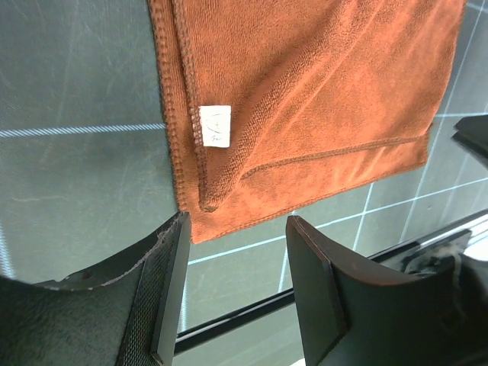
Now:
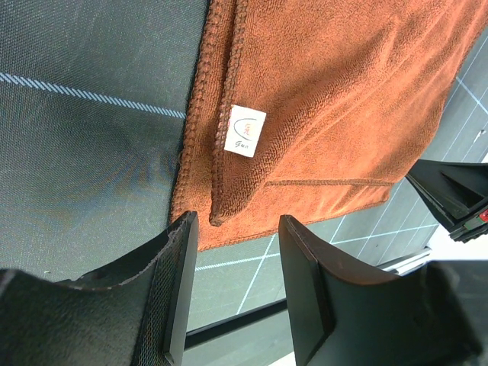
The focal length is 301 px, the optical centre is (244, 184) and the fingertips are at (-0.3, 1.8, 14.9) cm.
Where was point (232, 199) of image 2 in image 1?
[215, 186]
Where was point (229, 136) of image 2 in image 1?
[204, 134]
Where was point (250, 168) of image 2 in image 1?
[227, 156]
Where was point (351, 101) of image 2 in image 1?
[322, 71]
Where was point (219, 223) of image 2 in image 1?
[212, 209]
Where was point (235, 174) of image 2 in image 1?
[216, 164]
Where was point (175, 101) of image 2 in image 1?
[152, 116]
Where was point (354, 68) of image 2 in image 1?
[314, 40]
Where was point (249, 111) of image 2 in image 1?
[216, 108]
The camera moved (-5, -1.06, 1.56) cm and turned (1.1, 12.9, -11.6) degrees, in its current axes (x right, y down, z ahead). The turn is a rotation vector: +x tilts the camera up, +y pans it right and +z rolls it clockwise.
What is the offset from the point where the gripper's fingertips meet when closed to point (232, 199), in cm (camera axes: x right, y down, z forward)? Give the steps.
In image 1: (215, 186)
Lens distortion: small
Corrected for the turn = (215, 186) rotated by (-1.1, -12.9, 11.6) degrees = (144, 179)
Shift in x = 144 - 232 = -88 px
Pixels from centre = 144 - 244 = -100 px
Depth = (focal length * move right - pixels from centre * move ahead) / shift = (301 * (-5) - (-100) * 1.56) / (-88) = (-1505 - (-156)) / (-88) = -1349 / (-88) = 15.3 cm
Right of the camera = (x - centre x) * depth / focal length = (232 - 244) * 15.3 / 301 = -0.6 cm
Down from the camera = (y - centre y) * depth / focal length = (199 - 184) * 15.3 / 301 = 0.8 cm
From the fingertips = (right, down, depth) - fingertips = (-0.6, 0.8, 15.3) - (-0.3, 1.8, 14.9) = (-0.3, -1.0, 0.4) cm
Is that point where the fingertips would close? maybe
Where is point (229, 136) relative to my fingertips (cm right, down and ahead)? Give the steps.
In image 1: (204, 134)
Lens distortion: small
Corrected for the turn = (204, 134) rotated by (-1.1, -12.9, 11.6) degrees = (144, 123)
Shift in x = 144 - 229 = -85 px
Pixels from centre = 144 - 244 = -100 px
Depth = (focal length * move right - pixels from centre * move ahead) / shift = (301 * (-5) - (-100) * 1.56) / (-85) = (-1505 - (-156)) / (-85) = -1349 / (-85) = 15.9 cm
Right of the camera = (x - centre x) * depth / focal length = (229 - 244) * 15.9 / 301 = -0.8 cm
Down from the camera = (y - centre y) * depth / focal length = (136 - 184) * 15.9 / 301 = -2.5 cm
From the fingertips = (right, down, depth) - fingertips = (-0.8, -2.5, 15.9) - (-0.3, 1.8, 14.9) = (-0.5, -4.3, 1.0) cm
Is that point where the fingertips would close? no
